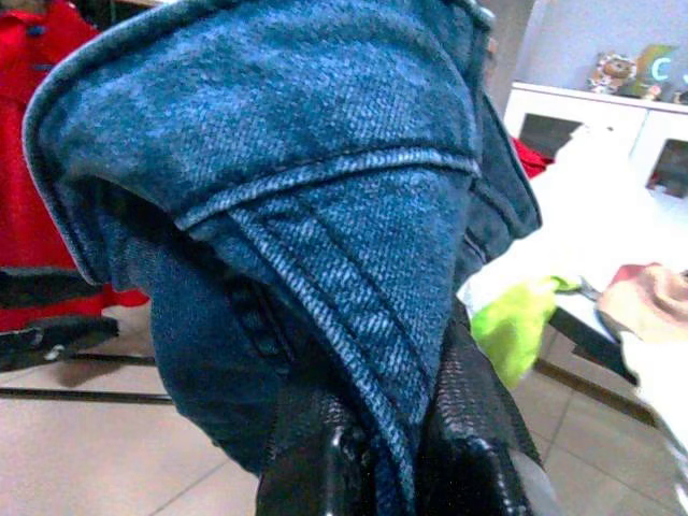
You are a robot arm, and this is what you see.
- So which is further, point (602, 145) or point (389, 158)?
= point (602, 145)
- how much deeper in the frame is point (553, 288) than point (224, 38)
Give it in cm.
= 23.2
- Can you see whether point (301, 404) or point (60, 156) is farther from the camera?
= point (60, 156)
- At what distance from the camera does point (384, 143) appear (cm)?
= 6.4
